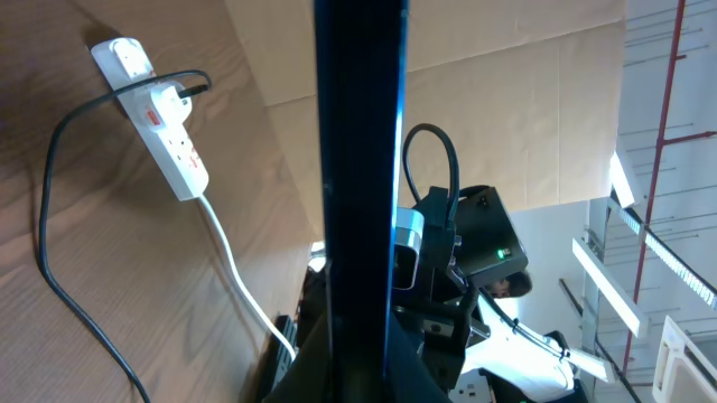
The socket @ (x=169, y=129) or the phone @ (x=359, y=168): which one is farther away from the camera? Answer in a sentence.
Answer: Between the socket @ (x=169, y=129) and the phone @ (x=359, y=168), the more distant from the lens is the socket.
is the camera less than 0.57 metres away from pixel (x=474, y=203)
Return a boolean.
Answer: True
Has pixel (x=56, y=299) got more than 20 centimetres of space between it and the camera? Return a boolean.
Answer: True
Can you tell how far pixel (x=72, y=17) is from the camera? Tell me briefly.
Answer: Measured from the camera, pixel (x=72, y=17) is 38.5 centimetres away.
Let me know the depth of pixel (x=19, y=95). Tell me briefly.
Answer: The depth of pixel (x=19, y=95) is 31.5 centimetres.
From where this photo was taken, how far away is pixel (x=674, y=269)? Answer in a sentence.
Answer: From the viewpoint of this photo, pixel (x=674, y=269) is 345.1 centimetres away.
